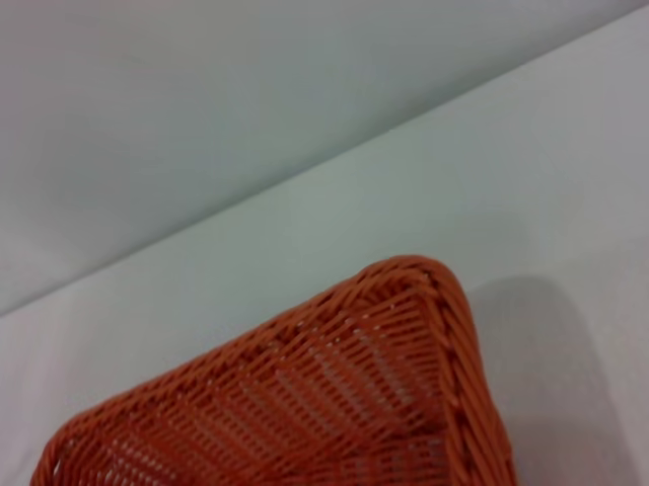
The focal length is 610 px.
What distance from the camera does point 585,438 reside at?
0.979 ft

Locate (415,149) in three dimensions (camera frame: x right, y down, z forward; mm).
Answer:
(65, -74, 477)

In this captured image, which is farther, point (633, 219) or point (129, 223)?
point (129, 223)

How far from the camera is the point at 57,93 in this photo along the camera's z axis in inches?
17.30

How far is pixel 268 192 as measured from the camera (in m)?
0.556

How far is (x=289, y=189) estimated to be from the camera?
1.772ft

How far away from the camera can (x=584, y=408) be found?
1.003ft

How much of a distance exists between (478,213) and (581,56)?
0.140 metres

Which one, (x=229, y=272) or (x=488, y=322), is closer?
(x=488, y=322)

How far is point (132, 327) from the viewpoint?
56.0 cm

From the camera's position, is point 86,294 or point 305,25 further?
point 86,294

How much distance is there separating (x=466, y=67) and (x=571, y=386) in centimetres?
24.6

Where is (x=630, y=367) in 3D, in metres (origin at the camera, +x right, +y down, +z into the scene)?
(0.147, 0.061, 0.306)

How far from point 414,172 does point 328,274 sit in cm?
10.1

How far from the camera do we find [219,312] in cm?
49.6

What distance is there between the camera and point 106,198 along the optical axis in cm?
54.3

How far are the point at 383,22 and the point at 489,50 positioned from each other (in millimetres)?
85

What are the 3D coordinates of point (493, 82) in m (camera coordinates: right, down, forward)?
(0.122, -0.123, 0.467)

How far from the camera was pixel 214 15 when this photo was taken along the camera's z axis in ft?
1.292

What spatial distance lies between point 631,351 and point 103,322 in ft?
1.532

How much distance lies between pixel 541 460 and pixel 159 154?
1.173 feet
